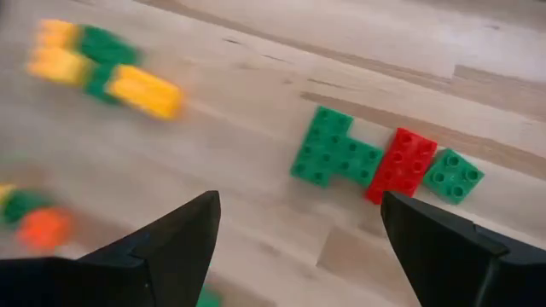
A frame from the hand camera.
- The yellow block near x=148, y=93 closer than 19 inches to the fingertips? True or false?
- true
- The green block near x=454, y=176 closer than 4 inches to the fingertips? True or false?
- false
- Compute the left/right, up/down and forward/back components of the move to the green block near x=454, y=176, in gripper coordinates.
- 4.9 inches right, 1.4 inches down, 3.8 inches forward
